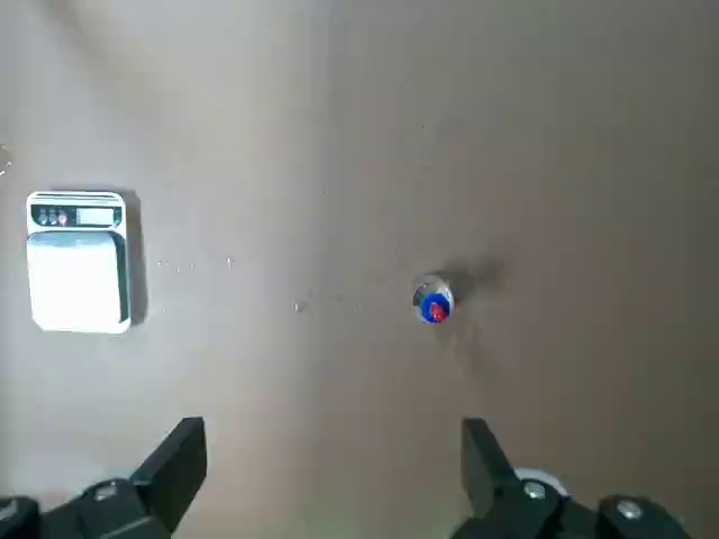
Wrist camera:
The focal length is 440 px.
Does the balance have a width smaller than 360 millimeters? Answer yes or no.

yes

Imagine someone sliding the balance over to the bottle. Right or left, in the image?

right

